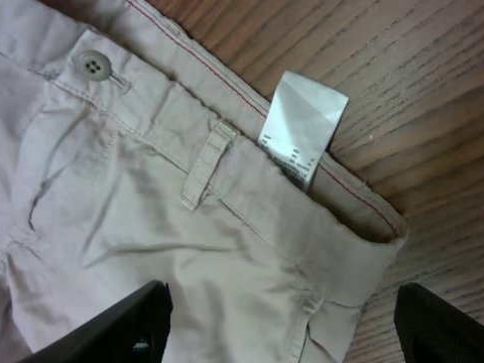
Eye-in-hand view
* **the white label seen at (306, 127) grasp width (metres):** 0.036
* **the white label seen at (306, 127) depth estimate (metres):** 0.168
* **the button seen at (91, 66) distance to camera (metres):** 0.181
